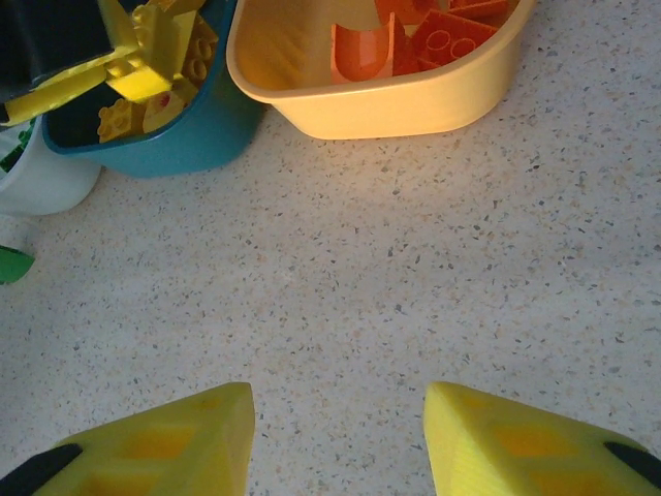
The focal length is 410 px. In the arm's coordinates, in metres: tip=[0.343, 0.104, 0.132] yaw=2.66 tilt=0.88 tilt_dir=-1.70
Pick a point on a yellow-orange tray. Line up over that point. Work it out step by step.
Yellow-orange tray: at (362, 115)
Spot straight below the gripper: (434, 400)
Offset right in the picture: about -0.016 m
Offset up in the picture: about 0.143 m
Picture right, in the arm's axes = (cos(yaw), sin(yaw)) = (cos(2.66), sin(2.66)) = (-0.886, 0.463)
Picture up, in the arm's axes = (-sin(yaw), cos(yaw)) = (-0.463, -0.886)
Move = offset right * picture right + offset up * picture up = -0.016 * (-0.886, 0.463) + 0.143 * (-0.463, -0.886) = (-0.052, -0.134) m
New position = tip + move = (0.343, 0.104) + (-0.052, -0.134) = (0.291, -0.030) m
Distance to move = sqrt((-0.052)^2 + (-0.134)^2) = 0.144 m
Lined up before the move (within 0.02 m)? 0.144 >= 0.02, so no
